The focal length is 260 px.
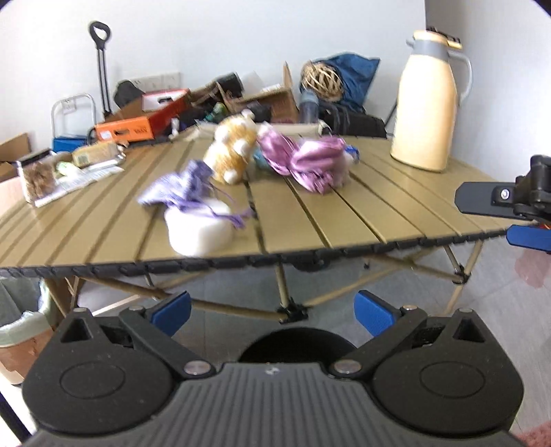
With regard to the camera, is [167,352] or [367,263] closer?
[167,352]

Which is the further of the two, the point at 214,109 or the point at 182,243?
the point at 214,109

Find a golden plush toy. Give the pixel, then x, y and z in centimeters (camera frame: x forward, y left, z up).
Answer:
[231,151], at (33.2, 5.7, 10.5)

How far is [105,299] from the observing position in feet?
2.577

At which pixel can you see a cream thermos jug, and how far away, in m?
[427,103], 0.412 m

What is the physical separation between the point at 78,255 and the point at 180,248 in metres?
0.126

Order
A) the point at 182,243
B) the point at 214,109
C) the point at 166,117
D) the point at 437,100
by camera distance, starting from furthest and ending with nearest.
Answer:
the point at 214,109 > the point at 166,117 > the point at 437,100 > the point at 182,243

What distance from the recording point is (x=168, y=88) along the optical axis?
103.0 cm

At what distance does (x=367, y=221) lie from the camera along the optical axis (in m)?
0.282

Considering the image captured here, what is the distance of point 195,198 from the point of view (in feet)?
0.757

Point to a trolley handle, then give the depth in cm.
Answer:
(102, 65), 71.2 cm

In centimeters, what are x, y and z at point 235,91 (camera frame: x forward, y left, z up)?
(97.1, 16.2, 58.4)

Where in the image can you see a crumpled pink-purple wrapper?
(307,162)

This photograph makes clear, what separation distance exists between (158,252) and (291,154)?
8.42 inches

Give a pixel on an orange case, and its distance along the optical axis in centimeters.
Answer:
[127,129], 65.7 centimeters

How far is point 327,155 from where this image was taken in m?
0.321

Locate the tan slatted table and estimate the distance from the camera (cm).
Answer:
[379,206], 31.6 cm

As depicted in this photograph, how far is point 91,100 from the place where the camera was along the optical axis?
0.929m

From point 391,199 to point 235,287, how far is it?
677 millimetres

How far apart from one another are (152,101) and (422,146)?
1004 millimetres

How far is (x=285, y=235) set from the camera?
0.839 feet

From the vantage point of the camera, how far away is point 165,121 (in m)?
0.733

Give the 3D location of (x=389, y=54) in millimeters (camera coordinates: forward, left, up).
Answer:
(1082, -648, 978)
